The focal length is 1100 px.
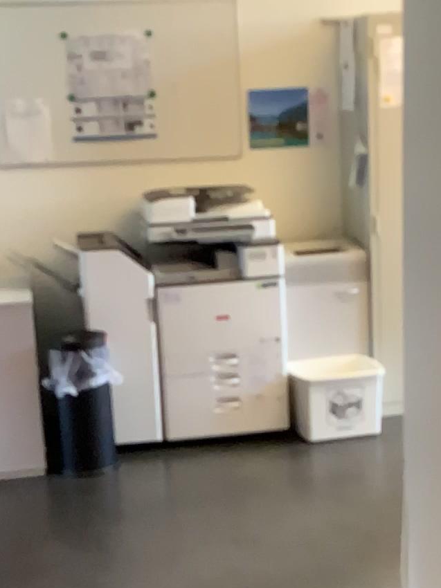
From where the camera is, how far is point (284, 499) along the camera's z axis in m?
4.24

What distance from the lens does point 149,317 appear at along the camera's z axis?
488 cm

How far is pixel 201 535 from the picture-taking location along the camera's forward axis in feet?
12.9

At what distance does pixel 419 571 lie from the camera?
3.11 m

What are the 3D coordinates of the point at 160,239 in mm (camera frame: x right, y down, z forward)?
(-267, -239, 4900)

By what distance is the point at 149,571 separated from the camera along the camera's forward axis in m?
3.67

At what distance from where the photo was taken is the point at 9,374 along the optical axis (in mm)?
4619

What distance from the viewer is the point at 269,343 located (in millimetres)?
4972

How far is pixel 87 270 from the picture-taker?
491 cm

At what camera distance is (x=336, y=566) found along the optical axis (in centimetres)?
364
